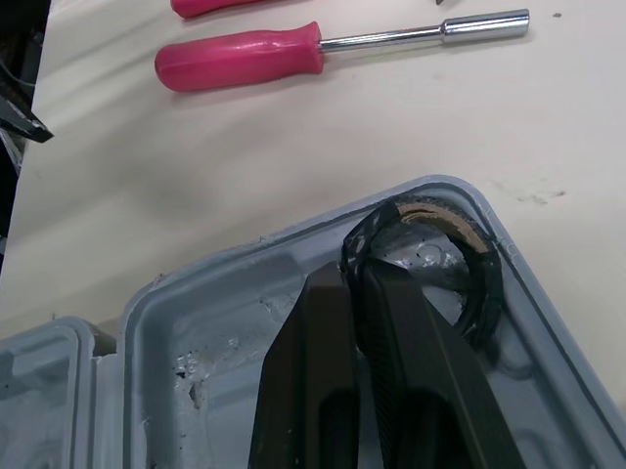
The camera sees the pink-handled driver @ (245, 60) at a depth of 18.3 centimeters.
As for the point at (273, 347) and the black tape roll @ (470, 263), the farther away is the black tape roll @ (470, 263).
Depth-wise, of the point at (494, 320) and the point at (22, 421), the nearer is the point at (494, 320).
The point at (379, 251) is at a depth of 10.3 centimeters.
